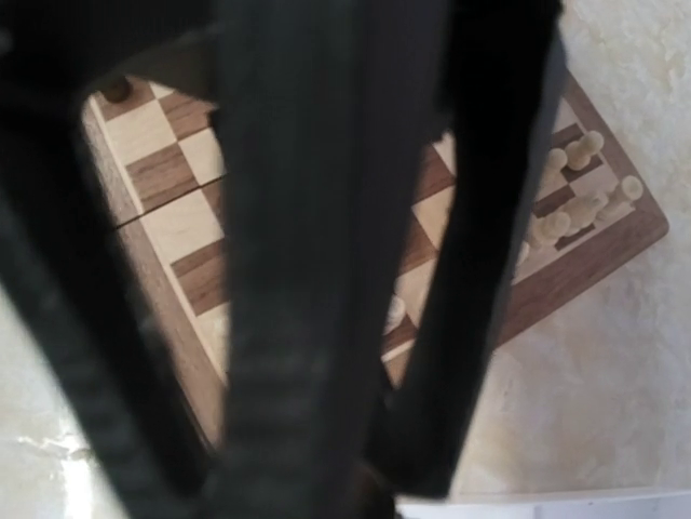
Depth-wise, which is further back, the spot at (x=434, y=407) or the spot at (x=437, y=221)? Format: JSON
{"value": "spot at (x=437, y=221)"}
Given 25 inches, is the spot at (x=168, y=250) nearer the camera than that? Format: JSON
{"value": true}
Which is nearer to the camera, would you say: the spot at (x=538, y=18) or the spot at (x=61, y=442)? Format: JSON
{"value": "spot at (x=538, y=18)"}
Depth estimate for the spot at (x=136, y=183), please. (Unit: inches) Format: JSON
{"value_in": 10.7}
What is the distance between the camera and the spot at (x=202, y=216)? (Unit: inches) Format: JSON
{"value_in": 10.7}
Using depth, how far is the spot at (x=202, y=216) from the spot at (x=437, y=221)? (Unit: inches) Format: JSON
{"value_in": 4.8}
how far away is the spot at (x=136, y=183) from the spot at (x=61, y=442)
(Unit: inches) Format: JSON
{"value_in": 5.5}
